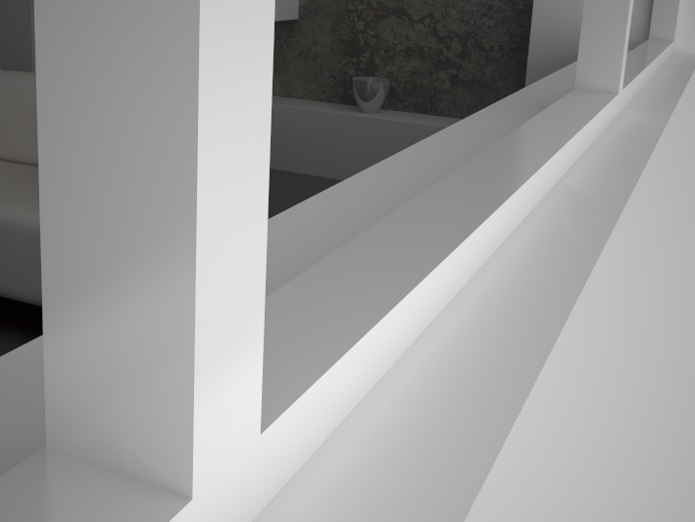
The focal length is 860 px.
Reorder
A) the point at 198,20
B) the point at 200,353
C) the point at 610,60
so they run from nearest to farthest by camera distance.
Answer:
the point at 198,20 < the point at 200,353 < the point at 610,60

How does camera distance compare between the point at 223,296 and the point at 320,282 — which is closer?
the point at 223,296

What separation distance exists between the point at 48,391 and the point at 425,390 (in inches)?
13.9

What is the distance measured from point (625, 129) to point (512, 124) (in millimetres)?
270

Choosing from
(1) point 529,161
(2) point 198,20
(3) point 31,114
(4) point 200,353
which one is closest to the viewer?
(2) point 198,20

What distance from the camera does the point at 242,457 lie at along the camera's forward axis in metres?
0.57

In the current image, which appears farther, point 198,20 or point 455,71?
point 455,71

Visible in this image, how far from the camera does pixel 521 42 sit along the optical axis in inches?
180

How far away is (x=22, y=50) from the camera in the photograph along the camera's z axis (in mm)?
5627

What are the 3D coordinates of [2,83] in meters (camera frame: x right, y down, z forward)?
(-1.44, -0.73, 3.47)

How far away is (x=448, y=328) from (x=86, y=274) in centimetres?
49

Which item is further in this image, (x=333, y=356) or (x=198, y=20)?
(x=333, y=356)

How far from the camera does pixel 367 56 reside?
495 cm

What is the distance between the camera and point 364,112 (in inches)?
191

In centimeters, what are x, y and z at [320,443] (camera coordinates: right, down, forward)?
(-2, 14, 69)

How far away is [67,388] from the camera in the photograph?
1.74 ft

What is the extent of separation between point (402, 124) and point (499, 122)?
8.72 ft

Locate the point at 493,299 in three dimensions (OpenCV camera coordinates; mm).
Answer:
(164, 42, 995)

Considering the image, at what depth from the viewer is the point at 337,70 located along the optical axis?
16.6 ft

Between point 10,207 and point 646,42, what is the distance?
9.04 feet

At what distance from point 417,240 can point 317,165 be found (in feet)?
13.2

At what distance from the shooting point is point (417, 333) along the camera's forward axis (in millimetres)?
882

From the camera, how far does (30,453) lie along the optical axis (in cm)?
65
